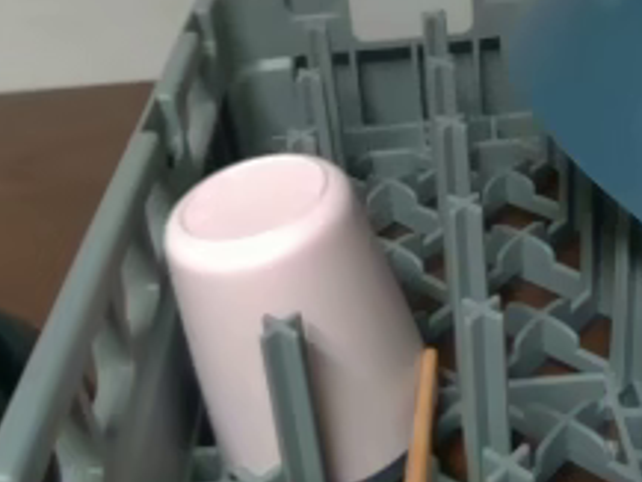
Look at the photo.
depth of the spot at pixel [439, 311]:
372 mm.
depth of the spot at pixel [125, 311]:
288 mm.
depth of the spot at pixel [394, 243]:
397 mm.
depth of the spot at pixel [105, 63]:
632 mm.
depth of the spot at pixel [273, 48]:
481 mm.
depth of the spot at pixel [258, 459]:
296 mm.
